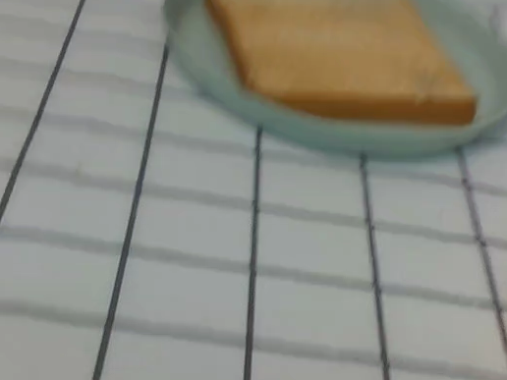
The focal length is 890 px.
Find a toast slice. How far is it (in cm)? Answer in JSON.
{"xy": [333, 47], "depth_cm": 44.9}
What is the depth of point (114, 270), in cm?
32.2
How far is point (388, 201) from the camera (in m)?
0.39
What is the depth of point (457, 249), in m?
0.37
